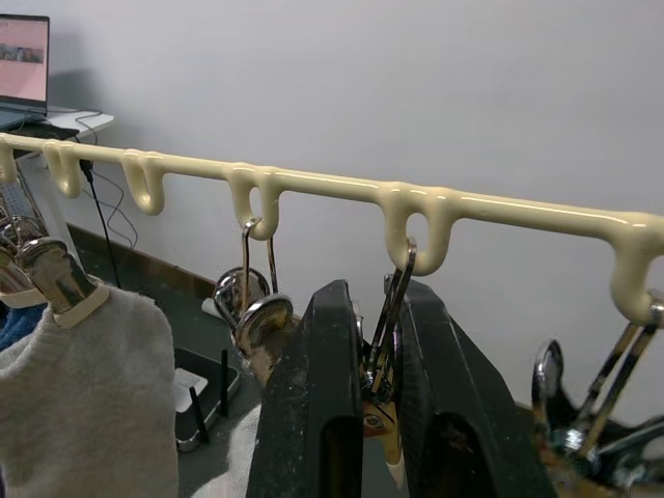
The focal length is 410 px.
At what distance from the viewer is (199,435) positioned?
89.4 centimetres

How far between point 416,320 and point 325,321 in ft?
0.057

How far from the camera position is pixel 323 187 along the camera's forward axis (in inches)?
3.79

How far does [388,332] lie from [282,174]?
0.045 m

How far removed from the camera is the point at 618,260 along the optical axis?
7.5 centimetres

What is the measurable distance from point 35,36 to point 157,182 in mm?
1105

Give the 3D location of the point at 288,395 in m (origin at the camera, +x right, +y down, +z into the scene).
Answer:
(-0.007, 0.024, 0.064)

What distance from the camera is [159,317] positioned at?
0.701ft

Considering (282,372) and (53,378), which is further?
(53,378)

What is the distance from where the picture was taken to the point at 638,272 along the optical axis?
75mm

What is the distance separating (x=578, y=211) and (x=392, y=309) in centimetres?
3.9

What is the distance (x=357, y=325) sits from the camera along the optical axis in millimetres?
81

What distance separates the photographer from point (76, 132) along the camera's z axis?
89.9 centimetres

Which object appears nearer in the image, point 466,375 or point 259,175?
point 466,375

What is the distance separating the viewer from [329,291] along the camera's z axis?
8.8cm

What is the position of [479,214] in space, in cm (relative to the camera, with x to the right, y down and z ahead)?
(2.9, -0.6, 7.9)

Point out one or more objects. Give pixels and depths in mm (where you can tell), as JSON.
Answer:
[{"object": "hanger bar", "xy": [498, 201]}, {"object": "metal clip", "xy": [391, 310], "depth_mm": 83}, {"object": "laptop", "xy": [22, 52], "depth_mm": 931}]

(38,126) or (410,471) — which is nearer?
(410,471)
